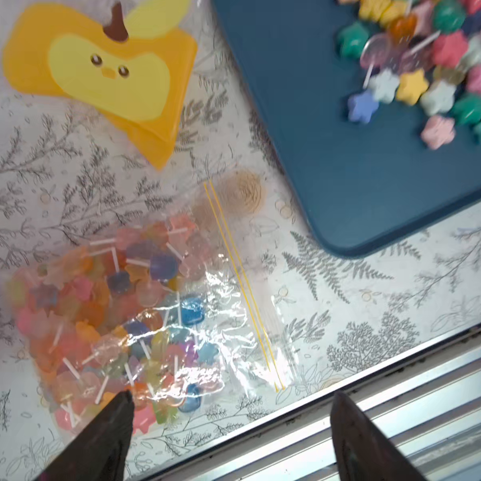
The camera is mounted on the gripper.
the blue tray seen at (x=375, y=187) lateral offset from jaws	right 120 millimeters
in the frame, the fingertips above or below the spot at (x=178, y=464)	above
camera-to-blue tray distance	229 millimeters
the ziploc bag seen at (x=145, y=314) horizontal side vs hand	left
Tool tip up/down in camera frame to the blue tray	up
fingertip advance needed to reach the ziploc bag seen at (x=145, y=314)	115 millimeters
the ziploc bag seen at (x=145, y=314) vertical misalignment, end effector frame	down 59 millimeters
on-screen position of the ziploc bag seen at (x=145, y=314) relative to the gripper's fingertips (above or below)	above
